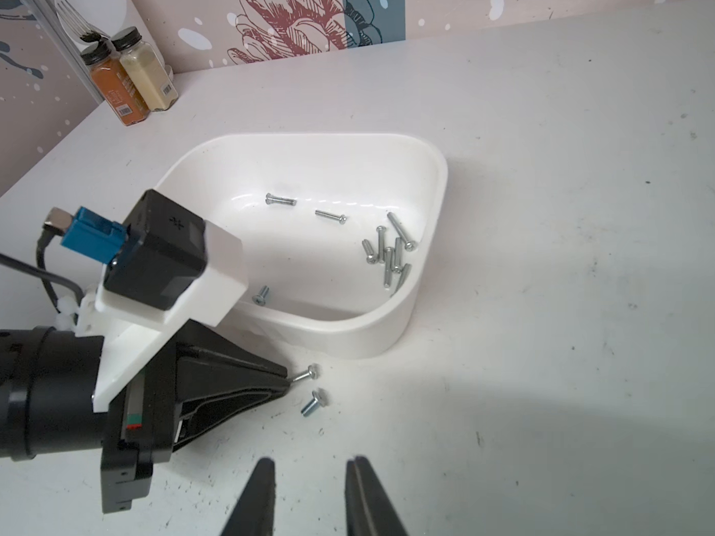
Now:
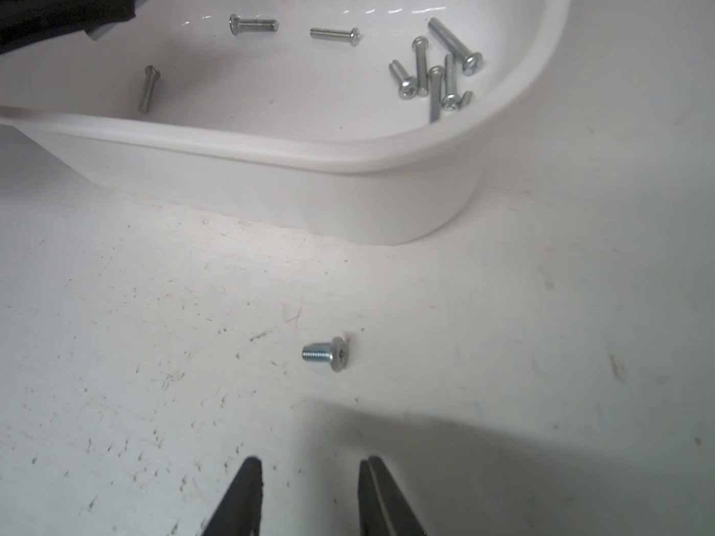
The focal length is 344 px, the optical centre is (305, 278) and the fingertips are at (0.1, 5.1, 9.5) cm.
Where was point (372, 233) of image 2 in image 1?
[352, 355]
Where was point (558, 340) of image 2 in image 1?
[449, 422]
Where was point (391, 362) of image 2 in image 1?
[355, 434]
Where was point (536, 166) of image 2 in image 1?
[444, 313]
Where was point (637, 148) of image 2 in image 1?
[501, 306]
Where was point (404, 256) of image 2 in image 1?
[367, 366]
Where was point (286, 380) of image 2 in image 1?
[293, 443]
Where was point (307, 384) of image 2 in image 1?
[304, 446]
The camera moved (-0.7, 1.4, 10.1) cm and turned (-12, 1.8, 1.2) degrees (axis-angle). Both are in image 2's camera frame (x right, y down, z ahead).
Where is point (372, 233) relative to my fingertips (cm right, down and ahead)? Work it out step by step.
Same point in image 1: (352, 355)
Lens distortion: small, but non-square pixels can throw off triangulation
Depth ≈ 13.7 cm
Right of the camera = (x − centre x) × depth ÷ focal length = (372 − 305) × 13.7 ÷ 344 = 2.7 cm
Down from the camera = (y − centre y) × depth ÷ focal length = (233 − 278) × 13.7 ÷ 344 = -1.8 cm
From the fingertips = (right, down, depth) − fingertips = (2.7, -1.8, 13.7) − (0.1, 5.1, 9.5) = (2.6, -6.9, 4.2) cm
Between the fingers? no
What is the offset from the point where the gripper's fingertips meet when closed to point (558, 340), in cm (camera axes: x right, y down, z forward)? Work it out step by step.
Same point in image 1: (449, 422)
Lens distortion: small
Corrected for the turn = (449, 422) rotated by (12, -1.8, -1.2) degrees = (430, 339)
Shift in x = 430 − 558 = -128 px
Pixels from centre = 430 − 305 = 125 px
Depth = (focal length × move right − pixels from centre × move ahead) ÷ shift = (344 × (-0.7) − 125 × 10.1) ÷ (-128) = (-240.8 − 1262.5) ÷ (-128) = -1503.3 ÷ (-128) = 11.7 cm
Right of the camera = (x − centre x) × depth ÷ focal length = (558 − 305) × 11.7 ÷ 344 = 8.6 cm
Down from the camera = (y − centre y) × depth ÷ focal length = (340 − 278) × 11.7 ÷ 344 = 2.1 cm
From the fingertips = (right, down, depth) − fingertips = (8.6, 2.1, 11.7) − (0.1, 5.1, 9.5) = (8.5, -3.0, 2.2) cm
Between the fingers? no
